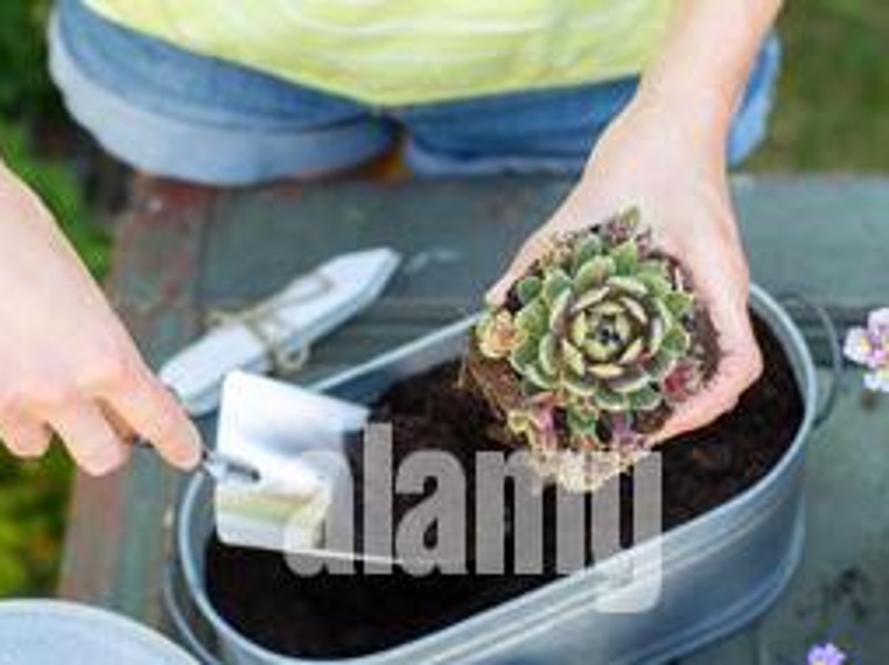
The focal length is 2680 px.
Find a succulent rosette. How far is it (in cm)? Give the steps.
Location: (593, 351)
Edges: (540, 474), (645, 232)
Size in the image = √((645 - 540)² + (474 - 232)²) = 264 px
Actual size ≈ 9.9 cm
Depth = focal length × actual size / size in the image = 2680 × 9.9 / 264 = 100.5 cm
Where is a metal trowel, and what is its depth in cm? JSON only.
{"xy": [246, 453], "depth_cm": 111.5}
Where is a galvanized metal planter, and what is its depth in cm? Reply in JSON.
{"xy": [509, 635], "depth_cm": 111.2}
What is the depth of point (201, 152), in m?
1.305
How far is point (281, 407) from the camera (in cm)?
113.1
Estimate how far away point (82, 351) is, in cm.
99.5
